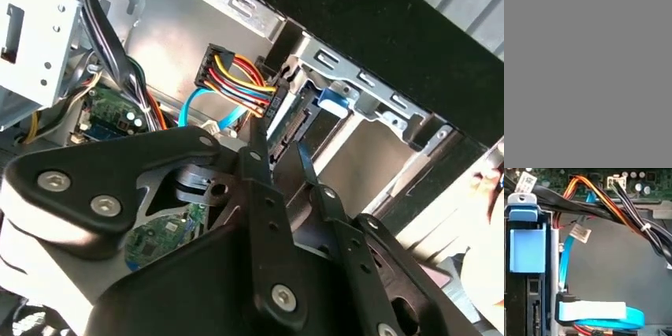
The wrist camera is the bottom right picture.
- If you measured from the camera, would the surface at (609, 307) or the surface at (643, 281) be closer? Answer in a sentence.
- Of the surface at (609, 307) and the surface at (643, 281), the lower depth value goes to the surface at (609, 307).
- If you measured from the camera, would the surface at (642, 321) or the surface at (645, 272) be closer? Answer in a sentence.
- Of the surface at (642, 321) and the surface at (645, 272), the lower depth value goes to the surface at (642, 321).
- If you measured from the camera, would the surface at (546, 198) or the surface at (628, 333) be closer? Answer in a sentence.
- Of the surface at (546, 198) and the surface at (628, 333), the lower depth value goes to the surface at (628, 333).
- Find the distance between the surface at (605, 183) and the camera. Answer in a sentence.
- The estimated depth of the surface at (605, 183) from the camera is 0.317 meters.
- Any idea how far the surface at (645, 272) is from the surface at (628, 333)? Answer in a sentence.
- Measured point to point, the surface at (645, 272) and the surface at (628, 333) are 0.166 meters apart.
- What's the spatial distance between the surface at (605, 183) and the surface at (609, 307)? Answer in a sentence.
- Measured point to point, the surface at (605, 183) and the surface at (609, 307) are 0.195 meters apart.
